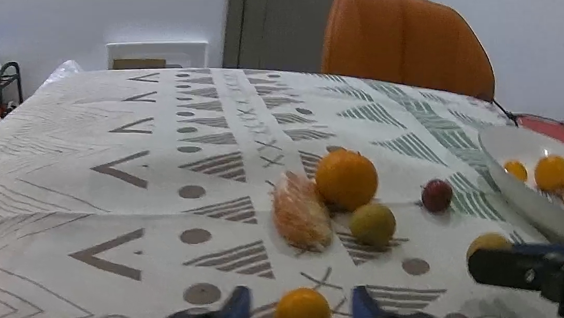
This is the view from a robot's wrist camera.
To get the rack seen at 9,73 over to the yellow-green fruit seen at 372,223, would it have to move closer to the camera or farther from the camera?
closer
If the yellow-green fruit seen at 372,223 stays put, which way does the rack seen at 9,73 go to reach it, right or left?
right
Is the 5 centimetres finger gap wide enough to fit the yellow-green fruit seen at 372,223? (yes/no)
Yes
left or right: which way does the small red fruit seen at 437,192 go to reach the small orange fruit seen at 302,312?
left
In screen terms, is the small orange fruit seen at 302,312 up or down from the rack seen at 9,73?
down
